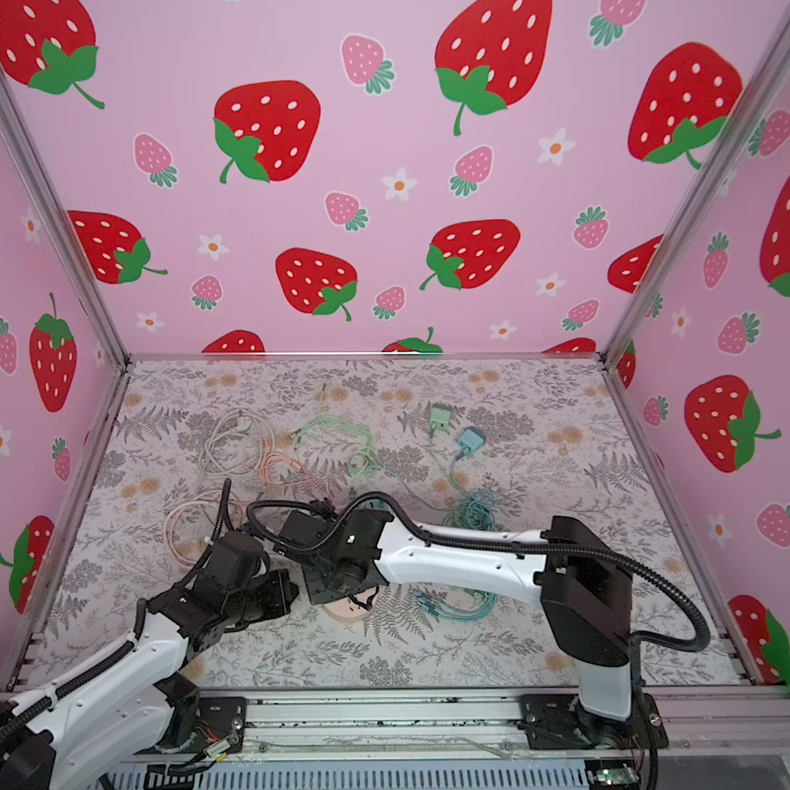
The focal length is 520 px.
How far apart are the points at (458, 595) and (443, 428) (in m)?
0.356
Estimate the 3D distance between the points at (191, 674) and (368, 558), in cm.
43.6
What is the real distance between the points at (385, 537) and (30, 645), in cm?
66.9
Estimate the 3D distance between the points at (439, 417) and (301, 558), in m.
0.540
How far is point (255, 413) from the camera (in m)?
1.128
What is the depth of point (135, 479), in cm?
103.2
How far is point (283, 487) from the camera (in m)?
1.017
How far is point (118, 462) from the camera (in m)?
1.054
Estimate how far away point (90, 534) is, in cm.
95.2
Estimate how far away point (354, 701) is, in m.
0.790
